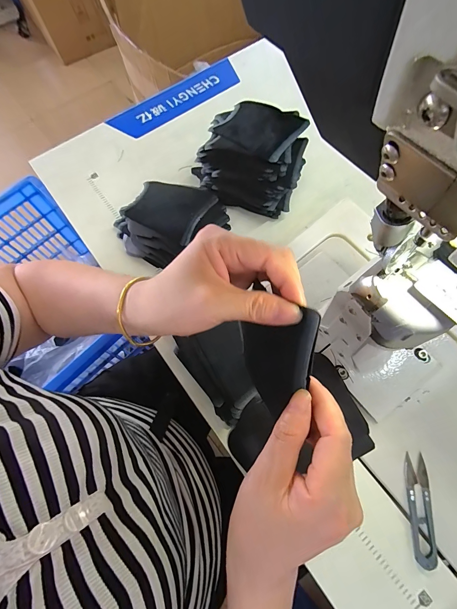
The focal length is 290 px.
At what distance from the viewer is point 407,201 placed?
0.128 m

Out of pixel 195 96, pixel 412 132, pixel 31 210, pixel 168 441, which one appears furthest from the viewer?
pixel 31 210

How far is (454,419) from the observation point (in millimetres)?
306

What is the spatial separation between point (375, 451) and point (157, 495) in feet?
0.770

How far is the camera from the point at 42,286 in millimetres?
306

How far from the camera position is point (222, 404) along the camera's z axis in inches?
13.15

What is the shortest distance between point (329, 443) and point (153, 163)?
1.680 feet

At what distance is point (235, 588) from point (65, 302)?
0.882ft

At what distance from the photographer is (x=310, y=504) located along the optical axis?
6.01 inches

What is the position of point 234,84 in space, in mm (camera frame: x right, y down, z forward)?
(14, -421, 594)

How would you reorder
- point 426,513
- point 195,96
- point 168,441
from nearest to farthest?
1. point 426,513
2. point 168,441
3. point 195,96

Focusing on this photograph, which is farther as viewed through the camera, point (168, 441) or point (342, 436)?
point (168, 441)

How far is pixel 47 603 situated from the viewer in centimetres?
15.4

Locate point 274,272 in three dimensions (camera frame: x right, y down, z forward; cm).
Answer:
(3.1, -2.0, 19.4)

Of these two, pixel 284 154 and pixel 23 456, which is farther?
pixel 284 154

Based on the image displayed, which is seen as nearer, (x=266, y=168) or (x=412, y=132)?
(x=412, y=132)

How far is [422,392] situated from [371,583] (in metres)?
0.202

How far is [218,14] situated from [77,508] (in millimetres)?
1637

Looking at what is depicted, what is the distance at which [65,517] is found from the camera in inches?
7.26

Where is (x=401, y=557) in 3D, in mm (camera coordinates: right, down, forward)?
(175, 258, 273)

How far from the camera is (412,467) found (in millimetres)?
297

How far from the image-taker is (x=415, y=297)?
0.190 m

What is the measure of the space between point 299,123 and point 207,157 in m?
0.136
